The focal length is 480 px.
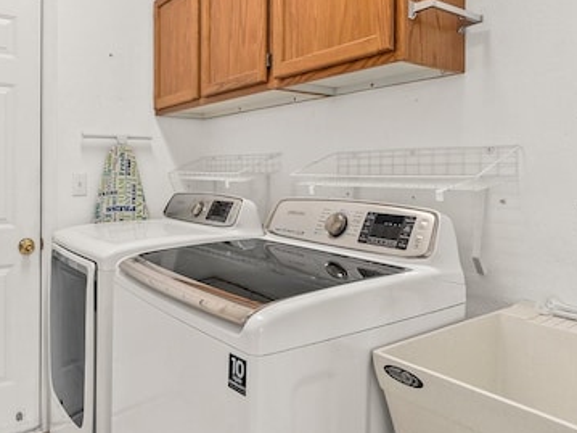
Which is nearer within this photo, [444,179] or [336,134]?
[444,179]

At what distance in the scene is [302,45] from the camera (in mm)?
1589

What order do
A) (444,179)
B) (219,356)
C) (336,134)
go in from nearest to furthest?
(219,356) < (444,179) < (336,134)

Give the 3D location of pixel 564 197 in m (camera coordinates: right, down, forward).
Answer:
(0.71, -0.06, 1.35)

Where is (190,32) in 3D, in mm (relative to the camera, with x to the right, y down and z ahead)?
(-464, -864, 2135)

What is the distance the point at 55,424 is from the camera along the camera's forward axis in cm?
193

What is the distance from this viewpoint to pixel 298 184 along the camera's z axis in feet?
6.76

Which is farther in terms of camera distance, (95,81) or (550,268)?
(95,81)

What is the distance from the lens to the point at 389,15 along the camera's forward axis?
52.2 inches

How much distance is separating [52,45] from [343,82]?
1.37 metres

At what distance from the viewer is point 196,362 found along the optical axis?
1.04 metres

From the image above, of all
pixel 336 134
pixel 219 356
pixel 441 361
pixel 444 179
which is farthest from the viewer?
pixel 336 134

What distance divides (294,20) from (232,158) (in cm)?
98

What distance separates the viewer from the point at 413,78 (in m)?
1.63

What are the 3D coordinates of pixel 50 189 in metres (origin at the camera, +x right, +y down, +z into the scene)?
(-1.12, -0.13, 2.09)

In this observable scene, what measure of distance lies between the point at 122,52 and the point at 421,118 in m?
1.55

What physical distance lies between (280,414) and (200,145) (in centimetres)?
196

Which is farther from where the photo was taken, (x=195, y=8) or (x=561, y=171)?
(x=195, y=8)

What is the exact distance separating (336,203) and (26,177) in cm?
142

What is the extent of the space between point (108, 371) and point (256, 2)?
1.41m

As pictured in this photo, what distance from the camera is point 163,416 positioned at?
1.17 meters

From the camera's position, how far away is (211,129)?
2639 mm

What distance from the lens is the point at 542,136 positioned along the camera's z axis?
1.38 meters
